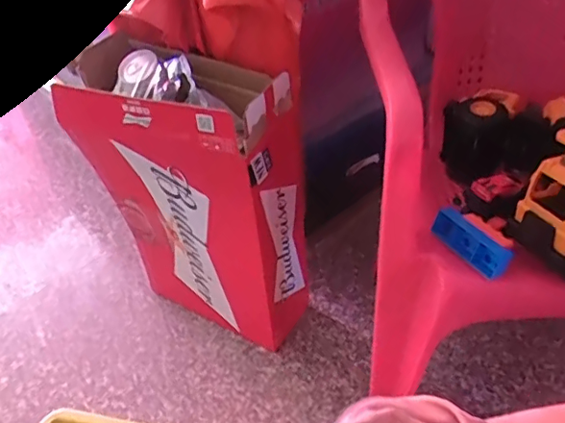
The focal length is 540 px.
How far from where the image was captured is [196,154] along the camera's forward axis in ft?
2.112

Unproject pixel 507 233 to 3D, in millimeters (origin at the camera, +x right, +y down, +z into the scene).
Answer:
(248, 24, 599)

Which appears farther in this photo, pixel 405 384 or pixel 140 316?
pixel 140 316

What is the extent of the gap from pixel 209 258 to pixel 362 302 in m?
0.329

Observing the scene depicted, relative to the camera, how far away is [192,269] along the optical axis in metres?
0.873

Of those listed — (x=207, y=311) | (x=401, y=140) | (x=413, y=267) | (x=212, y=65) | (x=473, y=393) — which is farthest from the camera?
(x=207, y=311)

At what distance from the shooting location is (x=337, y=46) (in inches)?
31.02

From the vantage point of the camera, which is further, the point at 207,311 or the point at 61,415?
the point at 207,311

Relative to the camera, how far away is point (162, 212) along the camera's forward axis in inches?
31.23

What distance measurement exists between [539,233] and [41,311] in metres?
0.858

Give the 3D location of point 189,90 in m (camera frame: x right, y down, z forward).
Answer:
(-0.111, -0.144, 0.651)

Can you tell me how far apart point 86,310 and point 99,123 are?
18.21 inches

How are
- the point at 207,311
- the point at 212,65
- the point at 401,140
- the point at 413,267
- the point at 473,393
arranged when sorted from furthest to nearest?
the point at 207,311, the point at 473,393, the point at 212,65, the point at 413,267, the point at 401,140

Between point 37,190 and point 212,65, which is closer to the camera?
point 212,65

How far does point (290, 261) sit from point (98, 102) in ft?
1.202

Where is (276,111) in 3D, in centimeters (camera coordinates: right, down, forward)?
(-0.7, -11.8, 64.6)

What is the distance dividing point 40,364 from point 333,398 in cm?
49.7

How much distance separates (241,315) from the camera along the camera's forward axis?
0.897 metres

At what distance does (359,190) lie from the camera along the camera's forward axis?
3.400 feet

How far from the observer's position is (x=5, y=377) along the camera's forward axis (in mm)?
906

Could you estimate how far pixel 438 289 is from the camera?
593 mm

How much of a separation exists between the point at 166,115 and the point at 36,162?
3.014 ft

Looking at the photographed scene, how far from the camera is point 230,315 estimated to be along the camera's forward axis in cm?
92.2
